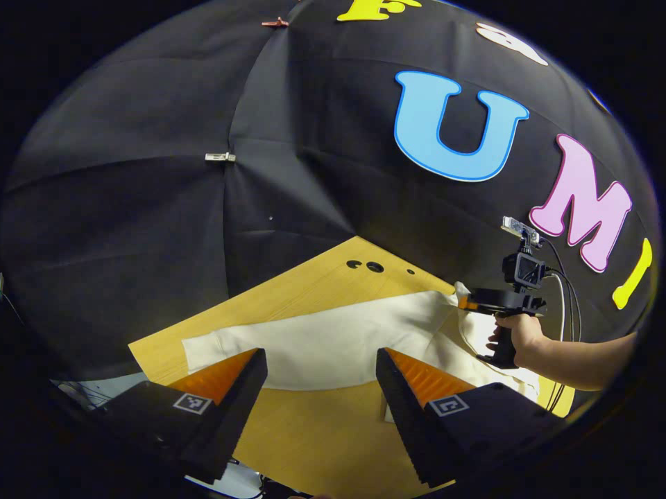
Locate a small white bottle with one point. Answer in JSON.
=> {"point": null}
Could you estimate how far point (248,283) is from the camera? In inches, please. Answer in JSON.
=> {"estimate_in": 31.0}
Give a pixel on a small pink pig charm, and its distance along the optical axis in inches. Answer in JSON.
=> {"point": null, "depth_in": null}
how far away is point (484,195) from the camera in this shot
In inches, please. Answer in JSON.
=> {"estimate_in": 17.1}
